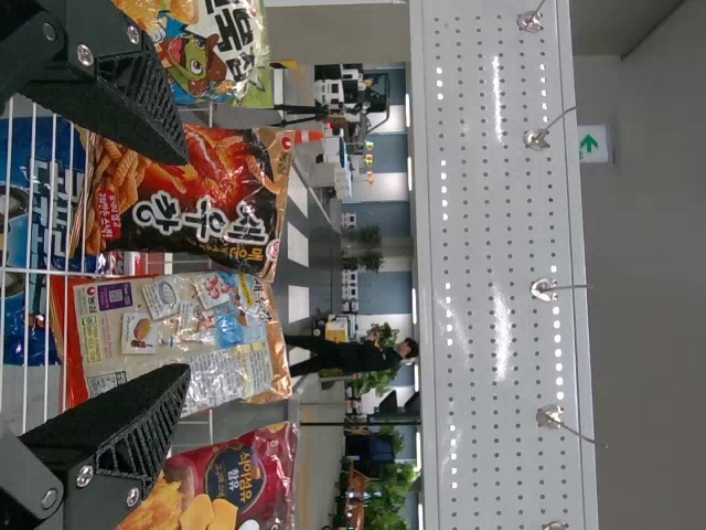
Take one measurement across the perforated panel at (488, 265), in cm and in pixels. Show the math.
Real size ~ 19.0 cm
Endpoints: (418, 268), (585, 262)
Size in pixels = sqrt((585 - 418)**2 + (268 - 262)**2) = 167 px
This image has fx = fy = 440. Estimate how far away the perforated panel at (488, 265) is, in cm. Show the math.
Distance from the camera = focal length * real size / size in pixels = 440 * 19.0 / 167 = 50.1 cm
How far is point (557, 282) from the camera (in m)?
0.489
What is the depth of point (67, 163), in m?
0.470
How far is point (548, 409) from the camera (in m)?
0.480
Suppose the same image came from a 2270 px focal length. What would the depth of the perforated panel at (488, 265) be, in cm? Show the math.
Distance from the camera = focal length * real size / size in pixels = 2270 * 19.0 / 167 = 258.3 cm
